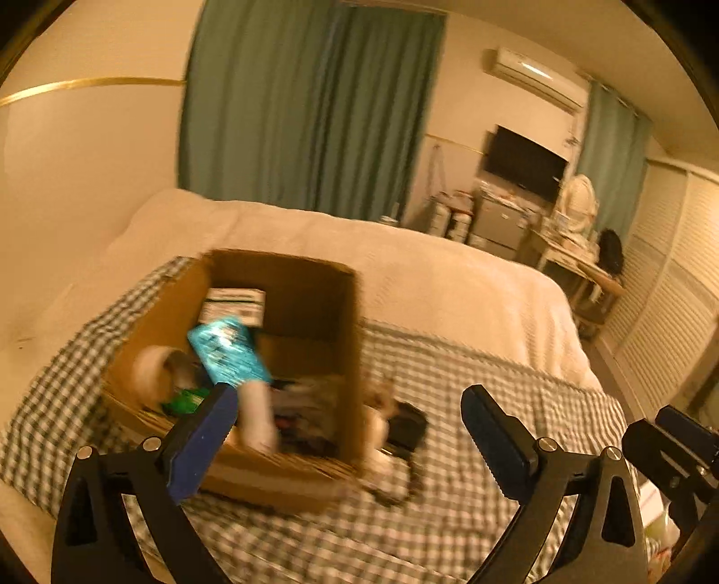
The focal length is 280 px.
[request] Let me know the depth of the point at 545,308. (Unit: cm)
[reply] 57.8 centimetres
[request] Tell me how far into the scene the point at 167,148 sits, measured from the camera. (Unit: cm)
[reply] 71.8 centimetres
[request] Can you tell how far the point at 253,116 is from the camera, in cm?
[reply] 117.7 centimetres
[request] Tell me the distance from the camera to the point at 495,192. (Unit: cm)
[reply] 188.0 centimetres
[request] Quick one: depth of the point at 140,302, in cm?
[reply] 36.5 centimetres
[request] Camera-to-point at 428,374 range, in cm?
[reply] 42.0 centimetres
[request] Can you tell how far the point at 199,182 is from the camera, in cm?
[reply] 99.7 centimetres
